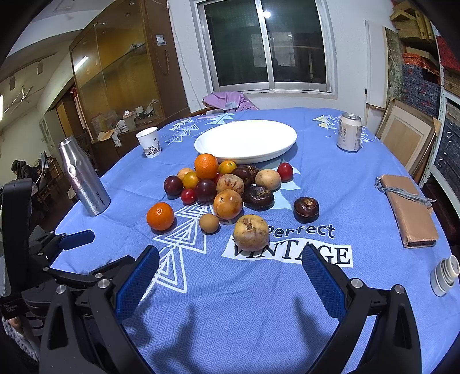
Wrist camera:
**Imagine showing someone this image flipped left-to-right; which object would they see farther left, the small brown fruit located at column 209, row 223 or the dark fruit located at column 306, row 209?**
the dark fruit

**A tray lid slides in from the camera's right side. Which is hidden first: the dark fruit located at column 306, row 209 or the paper cup?**
the dark fruit

**Which direction, right or left as seen in the image, should the steel bottle located at column 83, row 178 be nudged to get it closer to the yellowish pear-like fruit located at column 251, row 232?**
right

